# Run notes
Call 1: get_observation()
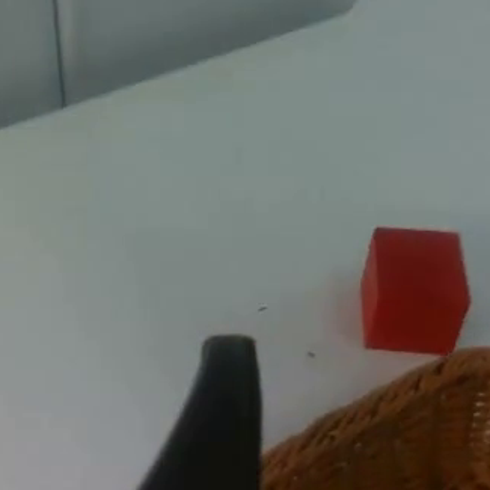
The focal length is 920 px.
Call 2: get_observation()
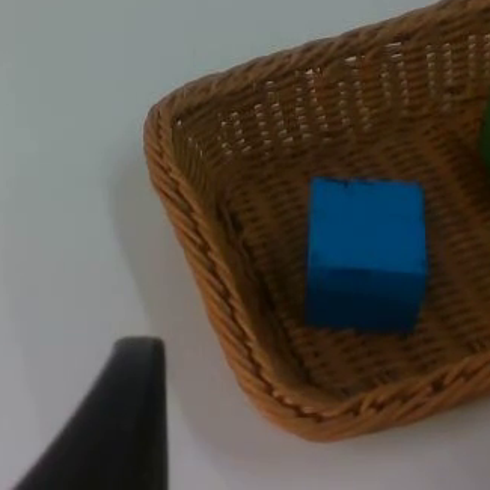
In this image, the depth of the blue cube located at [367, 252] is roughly 0.392 m.
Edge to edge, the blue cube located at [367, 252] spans 0.049 m.
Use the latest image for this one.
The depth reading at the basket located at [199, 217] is 0.408 m.
